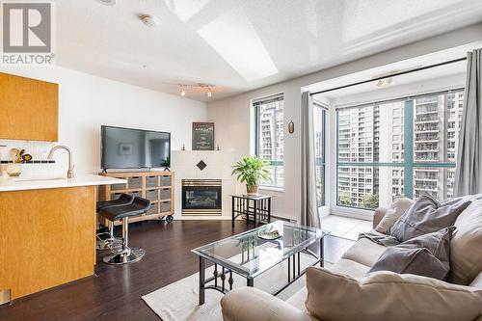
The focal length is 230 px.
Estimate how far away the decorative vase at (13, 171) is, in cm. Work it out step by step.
Opposite edges: (5, 169), (21, 169)
Real size ≈ 20.2 cm
Size in pixels = 21 - 5 = 16 px
Depth = focal length · real size / size in pixels = 230 · 20.2 / 16 = 290.4 cm
